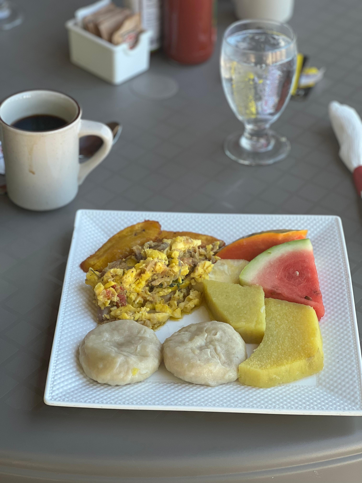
Straight-line distance, the scrambled egg with saltfish at 154,282 to the stemmed water glass at 258,87: 27 cm.
The stemmed water glass at 258,87 measures 7 cm across.
From the viewpoint of this photo, the scrambled egg with saltfish at 154,282 is 78 cm away.
The stemmed water glass at 258,87 lies at roughly 92 cm from the camera.
The watermelon slice at 287,274 measures 7 cm across.
